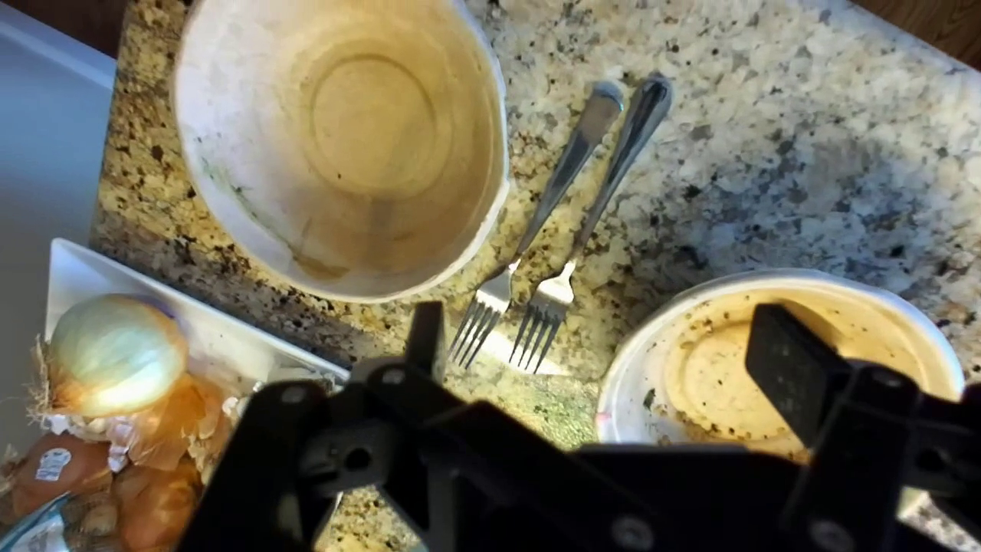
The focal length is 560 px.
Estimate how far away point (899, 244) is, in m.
0.34
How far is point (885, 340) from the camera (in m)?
0.33
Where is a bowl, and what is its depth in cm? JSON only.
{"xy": [339, 93], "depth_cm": 36.5}
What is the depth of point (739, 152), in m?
0.34
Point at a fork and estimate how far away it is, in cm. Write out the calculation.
Location: (553, 296)
Edges: (518, 367), (663, 76)
Span in the image = sqrt((663 - 518)**2 + (367 - 76)**2) = 325 px
Physical span ~ 22.2 cm
Distance from the camera = focal length * physical span / span in the image = 560 * 22.2 / 325 = 38.3 cm
